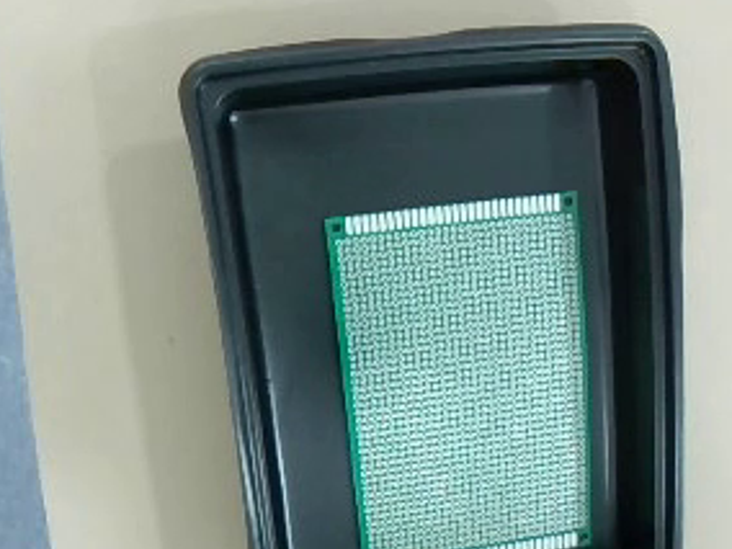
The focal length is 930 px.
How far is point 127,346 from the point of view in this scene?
0.903ft

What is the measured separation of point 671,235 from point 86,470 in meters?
0.194

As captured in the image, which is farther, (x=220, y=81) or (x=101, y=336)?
(x=101, y=336)

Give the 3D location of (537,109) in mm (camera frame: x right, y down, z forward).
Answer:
(54, -52, 284)

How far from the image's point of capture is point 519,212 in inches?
11.32

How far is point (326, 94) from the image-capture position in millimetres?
266

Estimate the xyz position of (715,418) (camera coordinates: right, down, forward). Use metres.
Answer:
(0.125, 0.048, 0.311)

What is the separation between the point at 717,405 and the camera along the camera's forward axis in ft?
1.019

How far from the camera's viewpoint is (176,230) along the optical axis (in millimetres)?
273

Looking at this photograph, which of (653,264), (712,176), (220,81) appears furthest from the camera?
(712,176)

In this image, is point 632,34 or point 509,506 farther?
point 509,506

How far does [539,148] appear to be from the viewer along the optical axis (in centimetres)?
28.6

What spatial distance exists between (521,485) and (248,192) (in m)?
0.131

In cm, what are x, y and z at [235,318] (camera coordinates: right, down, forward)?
(-3.5, 1.1, 24.7)

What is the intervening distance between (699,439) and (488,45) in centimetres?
15.8

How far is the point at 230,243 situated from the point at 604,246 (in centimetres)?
12.2

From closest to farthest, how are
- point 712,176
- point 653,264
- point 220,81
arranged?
point 220,81, point 653,264, point 712,176

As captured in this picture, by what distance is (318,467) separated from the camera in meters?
0.287

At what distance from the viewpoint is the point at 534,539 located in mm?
304

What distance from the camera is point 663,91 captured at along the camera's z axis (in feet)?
0.855

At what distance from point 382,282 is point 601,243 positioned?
7.2 cm

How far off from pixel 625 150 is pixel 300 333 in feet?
0.375
